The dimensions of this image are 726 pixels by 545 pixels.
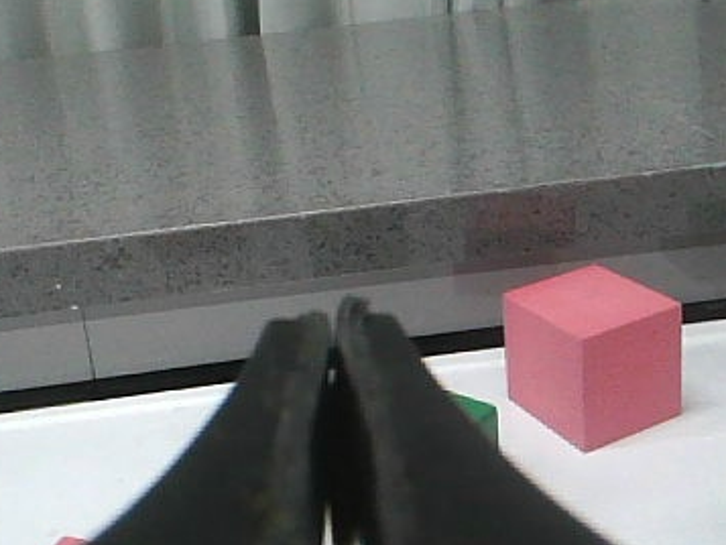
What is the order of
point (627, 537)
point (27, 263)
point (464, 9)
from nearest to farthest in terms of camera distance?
1. point (627, 537)
2. point (27, 263)
3. point (464, 9)

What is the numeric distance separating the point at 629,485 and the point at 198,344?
9.73 inches

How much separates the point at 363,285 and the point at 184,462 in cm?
47.8

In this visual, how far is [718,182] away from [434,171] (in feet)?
0.51

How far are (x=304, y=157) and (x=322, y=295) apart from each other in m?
0.11

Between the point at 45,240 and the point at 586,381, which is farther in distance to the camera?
the point at 45,240

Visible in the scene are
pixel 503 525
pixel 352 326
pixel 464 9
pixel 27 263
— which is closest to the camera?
pixel 503 525

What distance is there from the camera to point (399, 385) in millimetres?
103

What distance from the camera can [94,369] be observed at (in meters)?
0.58

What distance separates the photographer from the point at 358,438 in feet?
0.32

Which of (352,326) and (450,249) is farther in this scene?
(450,249)

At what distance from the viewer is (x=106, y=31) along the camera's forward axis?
1.11 metres

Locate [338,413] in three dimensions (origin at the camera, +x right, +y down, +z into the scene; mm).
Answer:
(-3, 15, 112)

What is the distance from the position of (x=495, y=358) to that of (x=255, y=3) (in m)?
0.71

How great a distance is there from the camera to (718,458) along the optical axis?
0.48 m

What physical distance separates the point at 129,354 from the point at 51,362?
0.142 feet

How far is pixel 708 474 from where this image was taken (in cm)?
46.7

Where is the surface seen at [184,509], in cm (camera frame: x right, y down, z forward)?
(-1.3, 1.8, 7.8)

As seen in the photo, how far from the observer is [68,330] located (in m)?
0.57

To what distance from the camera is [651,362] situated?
490 millimetres

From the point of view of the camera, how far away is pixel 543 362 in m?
0.50

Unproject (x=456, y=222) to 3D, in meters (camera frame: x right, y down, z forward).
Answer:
(0.051, -0.027, 0.550)
